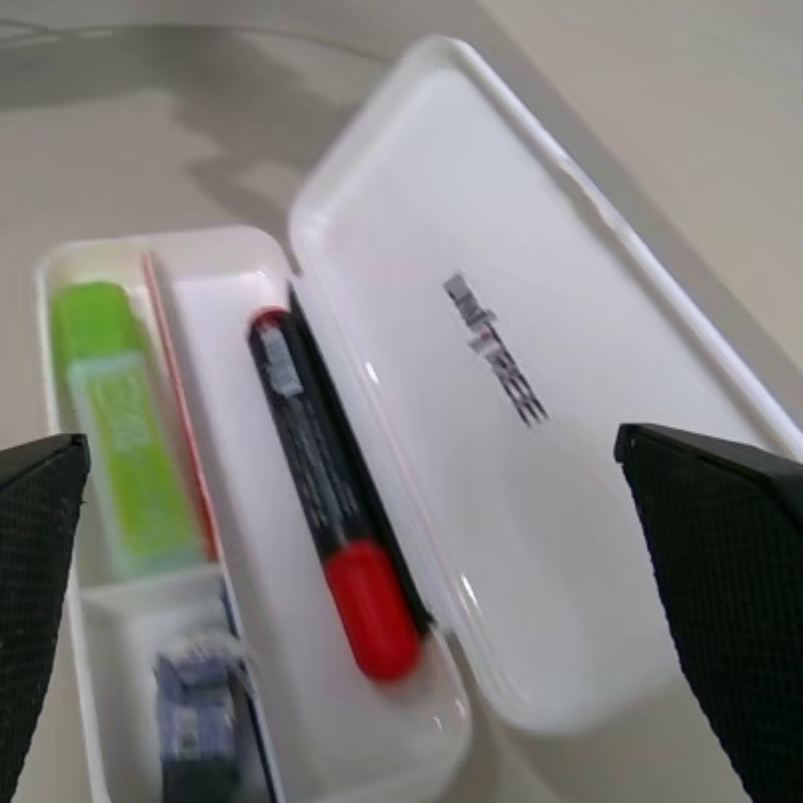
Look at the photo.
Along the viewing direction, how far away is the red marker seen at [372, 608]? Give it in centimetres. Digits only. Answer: 19.4
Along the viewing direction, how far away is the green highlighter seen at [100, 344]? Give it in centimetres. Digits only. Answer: 24.6
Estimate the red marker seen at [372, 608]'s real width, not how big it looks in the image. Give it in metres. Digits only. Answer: 0.015
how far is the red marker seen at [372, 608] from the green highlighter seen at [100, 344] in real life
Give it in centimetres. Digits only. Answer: 11.8
